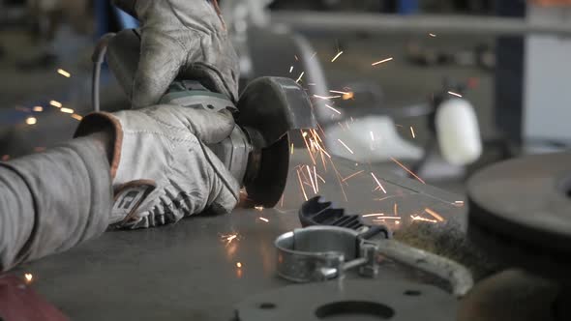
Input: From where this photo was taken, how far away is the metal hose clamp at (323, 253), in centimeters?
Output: It's 109.0 centimeters away.
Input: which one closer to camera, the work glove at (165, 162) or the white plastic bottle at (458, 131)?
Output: The work glove, by the look of it.
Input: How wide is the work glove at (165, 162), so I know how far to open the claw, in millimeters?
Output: Close to 120 millimeters.
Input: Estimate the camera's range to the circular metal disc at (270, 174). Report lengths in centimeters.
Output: 134.2 centimeters.
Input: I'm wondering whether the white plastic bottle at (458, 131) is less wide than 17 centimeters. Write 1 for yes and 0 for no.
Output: 1
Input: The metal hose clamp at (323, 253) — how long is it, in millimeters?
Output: Roughly 84 millimeters at its longest.
